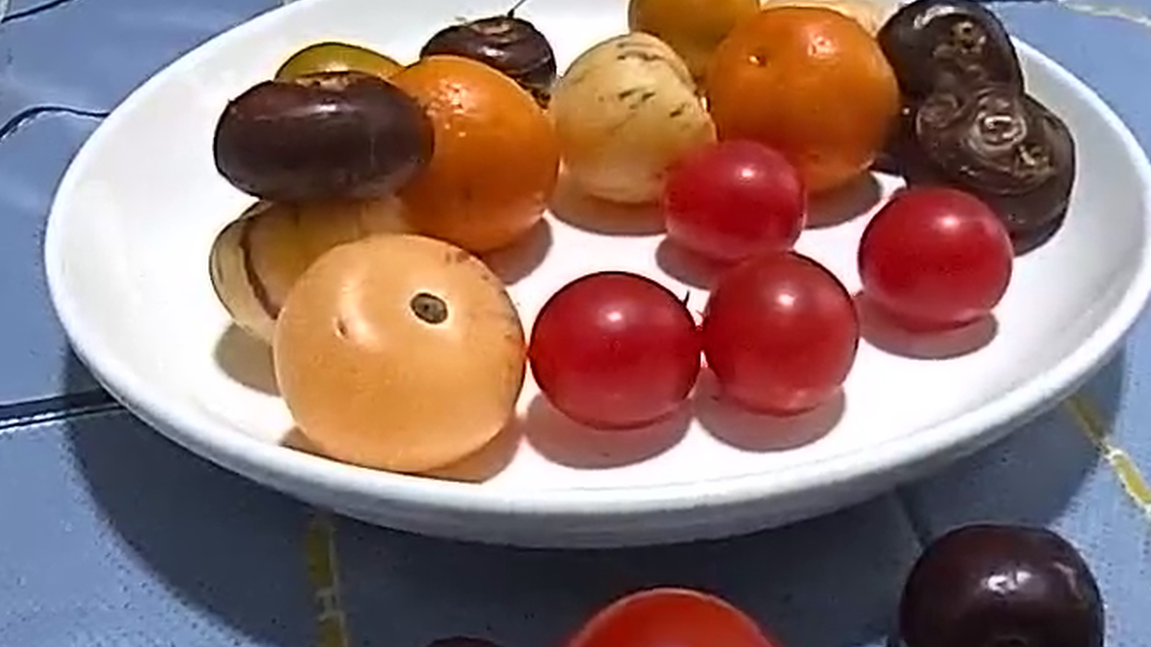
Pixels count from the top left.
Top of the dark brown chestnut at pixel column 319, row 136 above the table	6.5 cm.
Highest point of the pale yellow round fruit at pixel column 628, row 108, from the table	4.5 cm.
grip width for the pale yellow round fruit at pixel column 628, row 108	3.9 cm.
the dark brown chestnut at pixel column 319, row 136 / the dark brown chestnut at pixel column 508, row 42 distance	12.2 cm.
